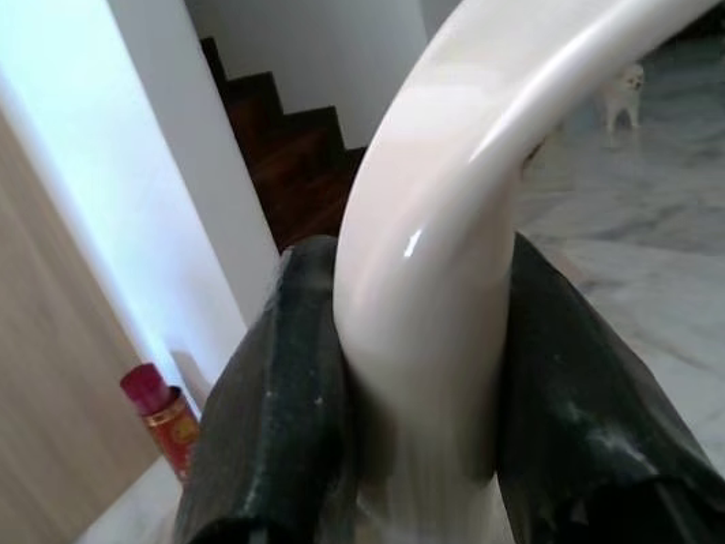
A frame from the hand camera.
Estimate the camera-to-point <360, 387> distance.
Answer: 6.4 cm, roughly.
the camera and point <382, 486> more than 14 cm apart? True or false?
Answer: False
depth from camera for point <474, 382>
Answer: Its depth is about 6.2 cm.
